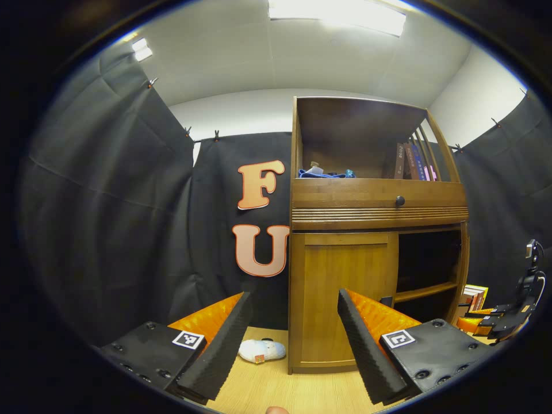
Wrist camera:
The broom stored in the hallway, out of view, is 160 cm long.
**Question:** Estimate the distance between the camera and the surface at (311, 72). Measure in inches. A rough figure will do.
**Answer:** Depth: 63 inches.

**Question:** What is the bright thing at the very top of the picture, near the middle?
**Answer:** It is a rectangular light panel on the ceiling.

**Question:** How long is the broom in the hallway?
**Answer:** 160 cm

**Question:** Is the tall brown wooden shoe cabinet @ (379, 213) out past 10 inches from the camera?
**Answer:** Yes.

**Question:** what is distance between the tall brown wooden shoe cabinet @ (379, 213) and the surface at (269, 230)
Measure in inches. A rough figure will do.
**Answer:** Around 26 inches, point to point.

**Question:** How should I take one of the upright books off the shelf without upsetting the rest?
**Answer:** Hold the book by both sides of its spine and slide it out slowly while steadying the ones beside it.

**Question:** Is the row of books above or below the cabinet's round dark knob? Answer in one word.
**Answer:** Above

